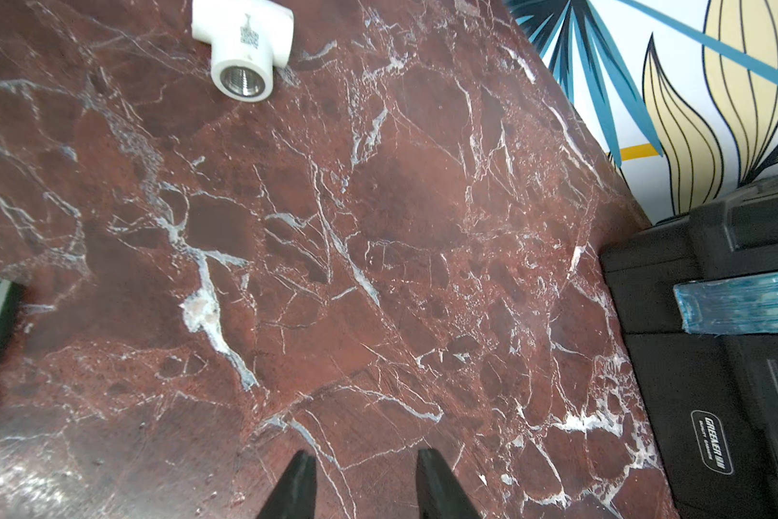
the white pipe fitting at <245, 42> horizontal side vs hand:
left
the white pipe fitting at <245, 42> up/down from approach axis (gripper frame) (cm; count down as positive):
-12.0
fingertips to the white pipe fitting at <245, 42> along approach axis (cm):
17.7
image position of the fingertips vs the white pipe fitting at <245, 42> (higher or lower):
lower
